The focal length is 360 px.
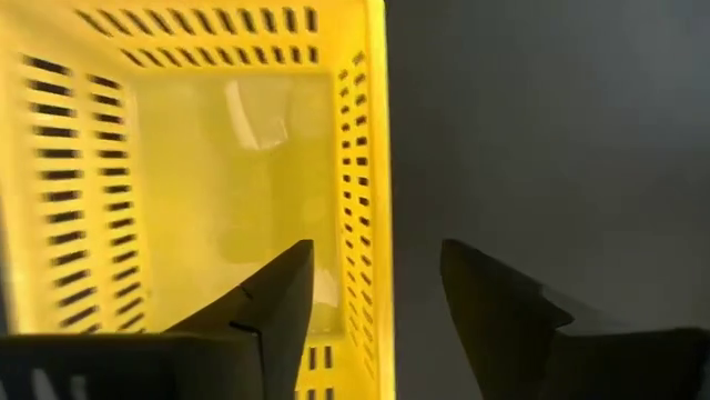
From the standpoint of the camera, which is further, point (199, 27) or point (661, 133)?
point (661, 133)

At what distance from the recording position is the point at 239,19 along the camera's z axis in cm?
11.7

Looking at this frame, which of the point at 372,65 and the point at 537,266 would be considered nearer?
the point at 372,65

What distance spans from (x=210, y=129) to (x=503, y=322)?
0.450 ft

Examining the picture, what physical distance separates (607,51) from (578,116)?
0.106ft

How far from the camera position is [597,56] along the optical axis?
0.550 feet

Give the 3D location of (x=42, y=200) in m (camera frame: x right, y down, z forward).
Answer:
(-0.099, 0.000, 0.113)

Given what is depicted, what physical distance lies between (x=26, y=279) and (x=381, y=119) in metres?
0.116

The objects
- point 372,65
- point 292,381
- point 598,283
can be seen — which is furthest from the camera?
point 598,283

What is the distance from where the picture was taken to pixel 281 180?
16.2 cm

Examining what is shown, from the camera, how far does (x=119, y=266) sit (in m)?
0.144

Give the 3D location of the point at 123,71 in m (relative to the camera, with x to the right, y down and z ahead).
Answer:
(-0.095, -0.053, 0.148)

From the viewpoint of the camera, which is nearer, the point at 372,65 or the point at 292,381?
the point at 292,381

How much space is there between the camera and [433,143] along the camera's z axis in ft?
0.545

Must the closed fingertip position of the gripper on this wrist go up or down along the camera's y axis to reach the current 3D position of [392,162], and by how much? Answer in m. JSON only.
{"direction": "up", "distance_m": 0.035}

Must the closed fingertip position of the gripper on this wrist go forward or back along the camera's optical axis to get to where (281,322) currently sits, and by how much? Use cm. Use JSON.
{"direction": "back", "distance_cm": 4.1}

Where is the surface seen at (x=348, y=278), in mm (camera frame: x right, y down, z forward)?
(-2, 34, 156)

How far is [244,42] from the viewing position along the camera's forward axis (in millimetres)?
134

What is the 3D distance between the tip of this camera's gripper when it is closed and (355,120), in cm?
4.9

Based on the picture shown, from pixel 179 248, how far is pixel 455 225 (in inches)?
4.99

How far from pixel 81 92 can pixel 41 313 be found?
7.6 centimetres

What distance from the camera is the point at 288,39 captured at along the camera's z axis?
0.435 ft

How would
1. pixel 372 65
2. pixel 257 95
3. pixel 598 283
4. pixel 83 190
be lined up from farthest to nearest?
pixel 598 283 > pixel 257 95 > pixel 83 190 > pixel 372 65

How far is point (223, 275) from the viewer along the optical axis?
164 mm

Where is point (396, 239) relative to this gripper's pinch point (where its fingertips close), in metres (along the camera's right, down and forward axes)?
(0.009, 0.000, 0.060)

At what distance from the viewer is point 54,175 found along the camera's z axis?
0.393 feet

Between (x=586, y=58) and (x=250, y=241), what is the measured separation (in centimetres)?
17.7
